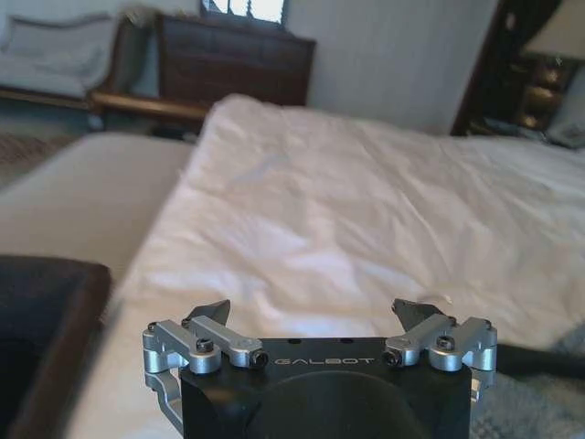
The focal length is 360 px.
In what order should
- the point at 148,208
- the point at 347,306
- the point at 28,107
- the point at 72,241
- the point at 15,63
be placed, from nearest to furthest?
the point at 347,306, the point at 72,241, the point at 148,208, the point at 15,63, the point at 28,107

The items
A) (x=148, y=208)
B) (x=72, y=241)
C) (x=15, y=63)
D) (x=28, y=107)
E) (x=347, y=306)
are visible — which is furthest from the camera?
(x=28, y=107)

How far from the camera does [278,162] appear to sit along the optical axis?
0.853 metres

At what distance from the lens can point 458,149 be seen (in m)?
1.423

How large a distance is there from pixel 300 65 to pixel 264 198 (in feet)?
7.799

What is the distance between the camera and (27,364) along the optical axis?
33.9 cm

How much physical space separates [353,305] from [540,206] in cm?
72.7

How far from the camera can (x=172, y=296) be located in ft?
1.259

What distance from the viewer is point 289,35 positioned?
103.28 inches

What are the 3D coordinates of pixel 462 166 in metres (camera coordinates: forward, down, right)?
(1.170, -0.188, 0.554)

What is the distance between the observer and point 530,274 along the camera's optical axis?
590 millimetres

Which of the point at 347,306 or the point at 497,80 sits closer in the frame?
the point at 347,306

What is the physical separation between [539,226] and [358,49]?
2.827m

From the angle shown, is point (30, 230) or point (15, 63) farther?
point (15, 63)

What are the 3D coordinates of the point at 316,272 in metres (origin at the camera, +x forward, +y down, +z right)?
(0.486, 0.064, 0.032)

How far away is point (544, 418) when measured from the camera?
32.2 cm

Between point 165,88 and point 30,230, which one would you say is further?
point 165,88

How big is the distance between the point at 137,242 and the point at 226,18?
2.730 meters

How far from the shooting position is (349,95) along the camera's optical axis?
10.936 feet

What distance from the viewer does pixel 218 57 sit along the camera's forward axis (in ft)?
8.661

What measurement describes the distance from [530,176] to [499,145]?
12.32 inches

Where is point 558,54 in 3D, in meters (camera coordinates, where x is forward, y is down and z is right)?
(1.991, -0.950, 1.482)

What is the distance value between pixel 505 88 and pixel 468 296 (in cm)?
339.5
